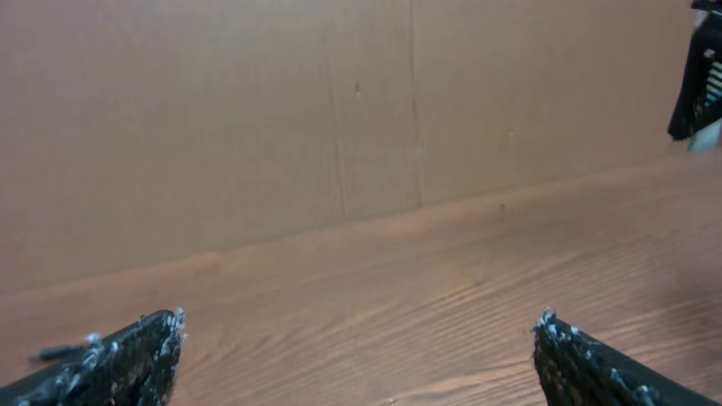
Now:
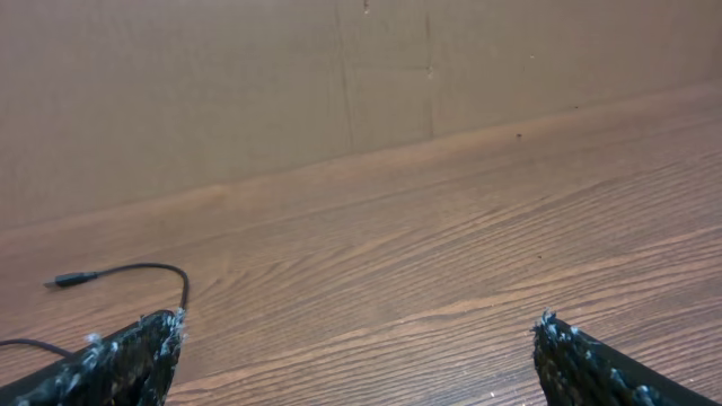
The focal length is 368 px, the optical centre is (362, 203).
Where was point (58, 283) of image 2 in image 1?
[42, 357]
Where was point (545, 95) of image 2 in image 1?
[525, 167]
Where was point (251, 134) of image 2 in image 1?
[246, 203]
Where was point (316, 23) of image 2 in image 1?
[312, 103]
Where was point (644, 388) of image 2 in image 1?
on the gripper
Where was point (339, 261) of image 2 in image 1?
[329, 334]
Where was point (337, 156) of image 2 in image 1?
[329, 224]
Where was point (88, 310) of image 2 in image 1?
hidden
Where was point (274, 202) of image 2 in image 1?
[267, 271]
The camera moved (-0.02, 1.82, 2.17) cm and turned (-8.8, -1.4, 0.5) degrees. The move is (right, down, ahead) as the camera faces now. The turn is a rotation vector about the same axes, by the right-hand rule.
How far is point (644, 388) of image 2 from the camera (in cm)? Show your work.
In image 1: it moves with the camera, so can't triangulate
Depth by eye ≈ 6.1 cm
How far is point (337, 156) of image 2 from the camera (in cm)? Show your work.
In image 1: (329, 224)
Lens distortion: small
Without the rotation = (329, 224) rotated by (8.8, 1.4, -0.5) degrees = (338, 168)
Disparity in y = 168 - 156 = 12 px
Pixels from centre = 168 - 203 = -35 px
Depth = (focal length * move down - pixels from centre * move ahead) / disparity = (368 * 1.82 - (-35) * 2.17) / 12 = (669.76 - (-75.95)) / 12 = 745.71 / 12 = 62.1 cm
